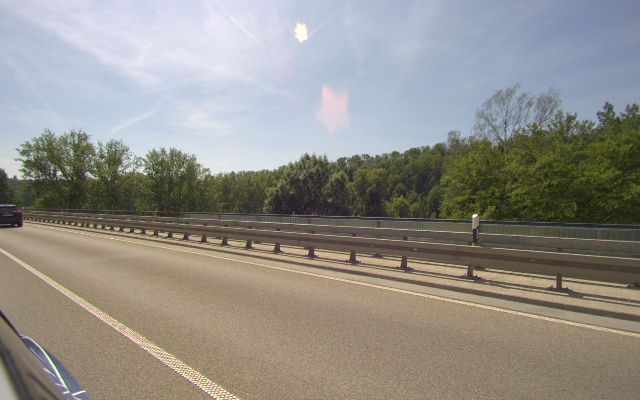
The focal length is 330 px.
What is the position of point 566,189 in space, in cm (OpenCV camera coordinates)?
(1603, -57, 2120)

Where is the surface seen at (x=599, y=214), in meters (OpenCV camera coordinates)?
(18.02, 0.94, 21.10)

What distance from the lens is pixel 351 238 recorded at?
8895mm

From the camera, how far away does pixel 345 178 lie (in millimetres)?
34411

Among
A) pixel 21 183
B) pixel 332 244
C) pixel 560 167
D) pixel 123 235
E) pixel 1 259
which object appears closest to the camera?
pixel 332 244

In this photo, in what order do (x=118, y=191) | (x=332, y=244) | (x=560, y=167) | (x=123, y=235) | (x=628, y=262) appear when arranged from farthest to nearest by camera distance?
1. (x=118, y=191)
2. (x=560, y=167)
3. (x=123, y=235)
4. (x=332, y=244)
5. (x=628, y=262)

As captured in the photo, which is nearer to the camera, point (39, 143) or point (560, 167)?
point (560, 167)

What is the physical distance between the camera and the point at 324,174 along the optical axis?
3604cm

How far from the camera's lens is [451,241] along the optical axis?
24.0ft

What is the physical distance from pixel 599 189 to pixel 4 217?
35742mm

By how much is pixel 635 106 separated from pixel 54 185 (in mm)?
82209

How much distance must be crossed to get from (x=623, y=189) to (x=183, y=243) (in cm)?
2120

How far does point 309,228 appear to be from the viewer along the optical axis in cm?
875

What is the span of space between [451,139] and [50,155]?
72908 millimetres

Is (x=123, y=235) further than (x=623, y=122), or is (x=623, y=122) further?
(x=623, y=122)

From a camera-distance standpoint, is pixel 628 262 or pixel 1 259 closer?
pixel 628 262

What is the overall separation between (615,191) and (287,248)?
17806mm

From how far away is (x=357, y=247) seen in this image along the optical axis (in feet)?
24.2

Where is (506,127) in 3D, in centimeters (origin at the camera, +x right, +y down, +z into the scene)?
(1943, -706, 3367)

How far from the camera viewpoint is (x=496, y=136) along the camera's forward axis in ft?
114

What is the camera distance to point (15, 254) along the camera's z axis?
10.2 m

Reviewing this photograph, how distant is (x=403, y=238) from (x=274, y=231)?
464 cm

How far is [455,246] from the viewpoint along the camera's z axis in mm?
6086
